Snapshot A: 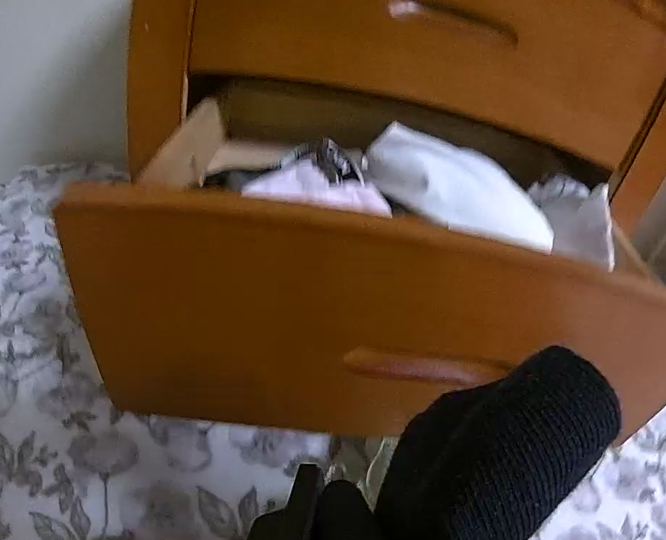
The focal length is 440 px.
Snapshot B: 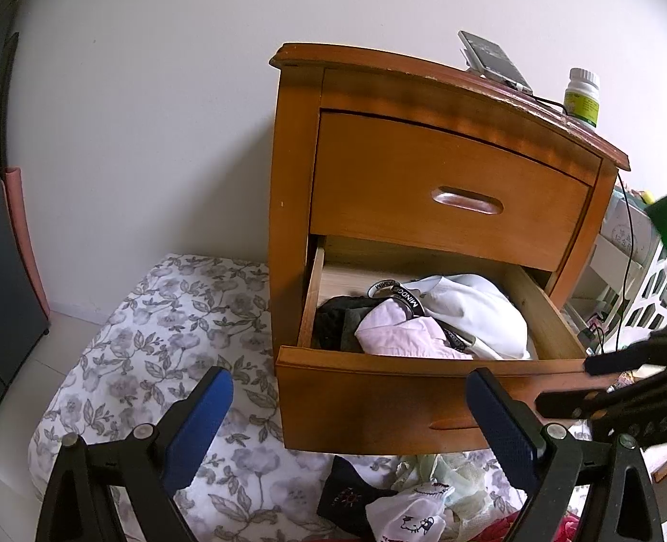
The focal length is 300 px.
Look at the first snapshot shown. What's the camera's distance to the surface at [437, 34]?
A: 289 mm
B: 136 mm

A

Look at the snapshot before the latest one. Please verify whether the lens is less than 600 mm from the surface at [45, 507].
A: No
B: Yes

B

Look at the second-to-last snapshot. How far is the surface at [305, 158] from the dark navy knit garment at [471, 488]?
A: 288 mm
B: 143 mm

A

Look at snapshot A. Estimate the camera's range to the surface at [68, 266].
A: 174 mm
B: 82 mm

A

